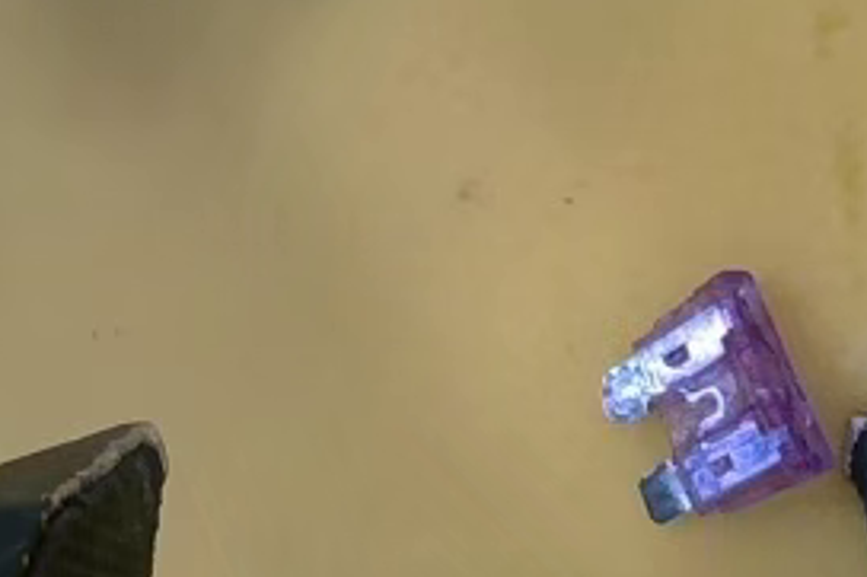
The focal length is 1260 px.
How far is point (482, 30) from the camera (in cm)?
13.1
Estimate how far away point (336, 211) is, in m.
0.147
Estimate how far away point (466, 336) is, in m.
0.131
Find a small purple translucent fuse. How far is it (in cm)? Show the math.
Pixel: (721, 403)
Edges: (666, 317), (752, 505)
Size in pixels = √((752 - 666)² + (505 - 317)²) = 207 px
Real size ≈ 1.8 cm
Distance from the camera = focal length · real size / size in pixels = 1260 · 1.8 / 207 = 11.0 cm
